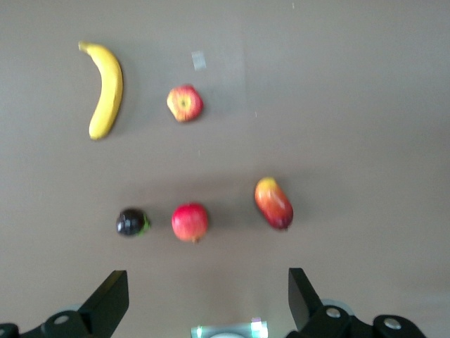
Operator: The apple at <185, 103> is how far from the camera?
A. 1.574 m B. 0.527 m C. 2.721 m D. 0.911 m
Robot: B
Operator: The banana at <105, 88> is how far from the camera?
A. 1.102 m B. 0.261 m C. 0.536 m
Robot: C
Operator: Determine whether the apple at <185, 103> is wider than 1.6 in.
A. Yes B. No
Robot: A
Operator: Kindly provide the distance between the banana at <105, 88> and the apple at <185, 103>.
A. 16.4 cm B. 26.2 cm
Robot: A
